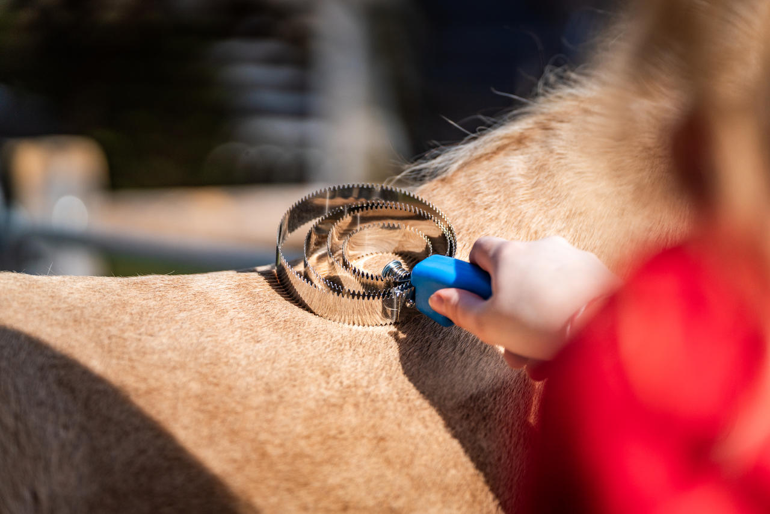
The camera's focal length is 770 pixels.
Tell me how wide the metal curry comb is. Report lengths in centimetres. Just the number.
9.0
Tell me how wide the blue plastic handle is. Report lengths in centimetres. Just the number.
3.8
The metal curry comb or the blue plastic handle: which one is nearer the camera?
blue plastic handle
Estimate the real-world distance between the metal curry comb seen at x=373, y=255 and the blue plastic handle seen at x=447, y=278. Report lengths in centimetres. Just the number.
10.7
